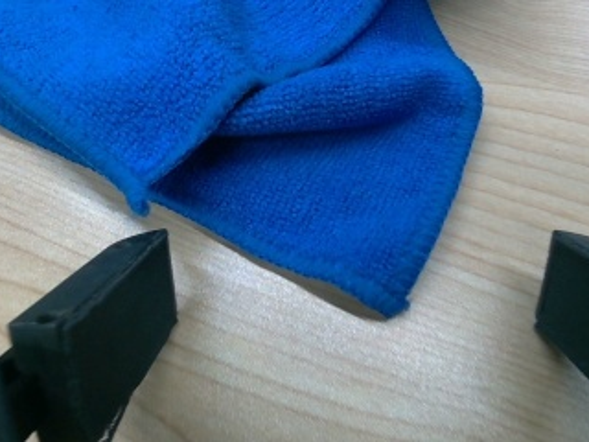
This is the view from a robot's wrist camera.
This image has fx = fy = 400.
**Question:** what is distance of the blue cloth @ [299, 139] to the camera
Measure in inches. Return JSON.
**Answer:** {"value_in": 4.9}

**Question:** Where along the depth axis is the surface at [63, 190], counting from the camera, in inches? Return JSON.
**Answer:** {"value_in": 4.8}

**Question:** what is distance of the surface at [367, 116] to the camera
Measure in inches. Return JSON.
**Answer:** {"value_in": 4.7}

**Question:** What is the distance between the camera and the surface at [451, 356], in inches? Return JSON.
**Answer:** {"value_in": 3.9}

**Question:** what depth is the surface at [339, 116] at
Measure in inches. Return JSON.
**Answer:** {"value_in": 4.6}

**Question:** What's the distance from my viewpoint to the surface at [304, 229], in inches? Return JSON.
**Answer:** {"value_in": 4.4}

**Question:** Please report the distance between the lens and the surface at [503, 302]. Measure in inches. Return JSON.
**Answer:** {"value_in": 4.1}

**Question:** What's the range from the camera to the surface at [521, 382], in inches? Return JSON.
**Answer:** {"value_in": 3.7}

